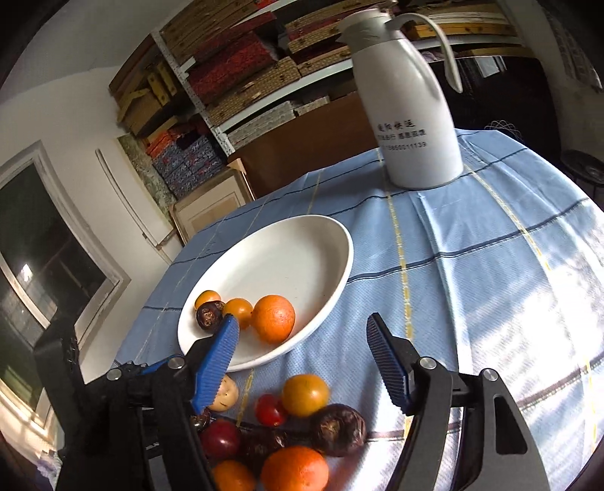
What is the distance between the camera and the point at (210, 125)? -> Around 1.064 m.
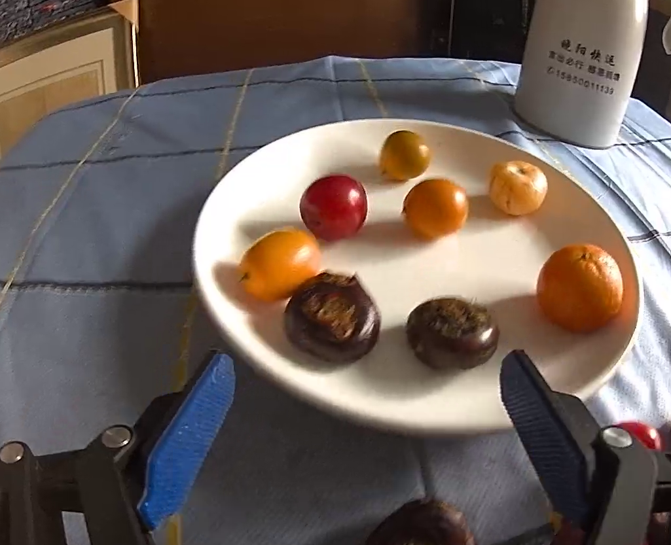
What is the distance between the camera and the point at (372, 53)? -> Around 1.004 m.
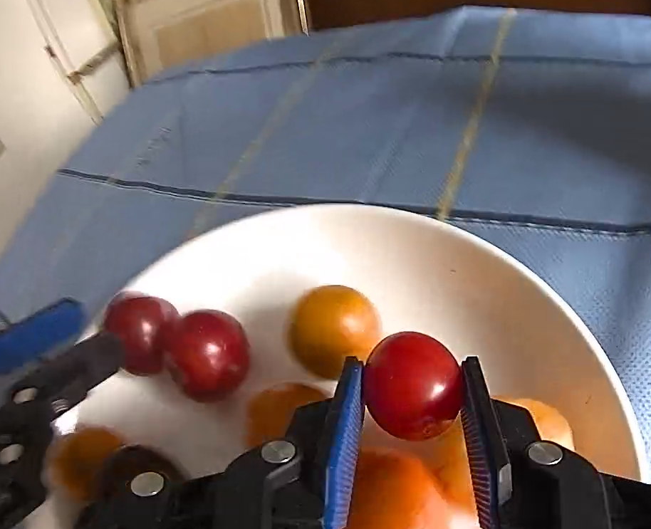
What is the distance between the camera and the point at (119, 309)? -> Around 0.183 m.
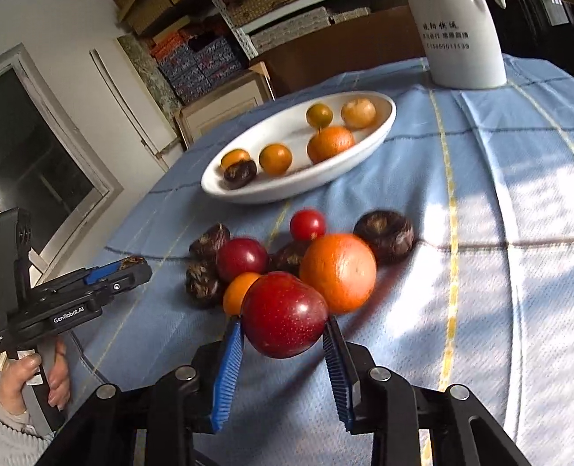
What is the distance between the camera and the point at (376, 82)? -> Around 0.467 m.
